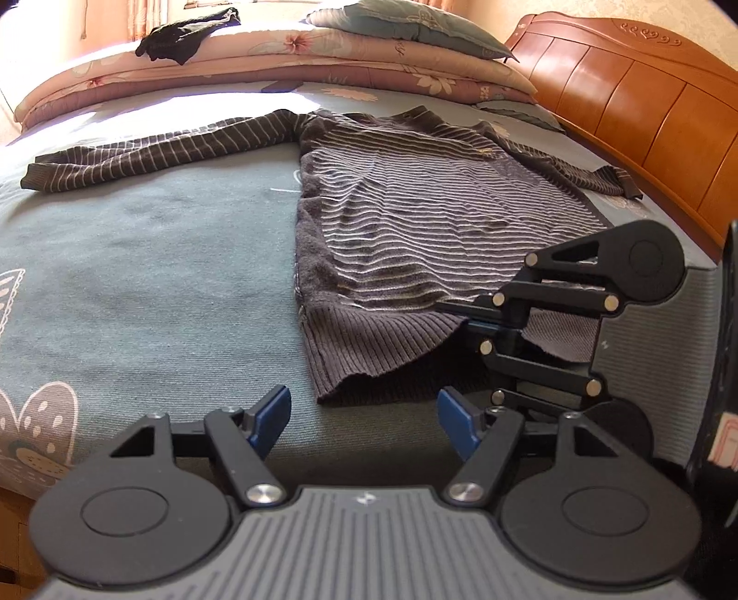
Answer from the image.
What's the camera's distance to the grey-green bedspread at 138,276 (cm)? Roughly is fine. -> About 23 cm.
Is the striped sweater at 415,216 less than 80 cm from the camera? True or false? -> true
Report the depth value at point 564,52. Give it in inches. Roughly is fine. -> Estimated at 40 in.
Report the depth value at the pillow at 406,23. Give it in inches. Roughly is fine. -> 31 in from the camera.
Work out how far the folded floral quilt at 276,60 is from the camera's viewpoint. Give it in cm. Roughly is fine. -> Maybe 81 cm.
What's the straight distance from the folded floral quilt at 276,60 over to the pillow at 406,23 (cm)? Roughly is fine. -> Just about 42 cm.
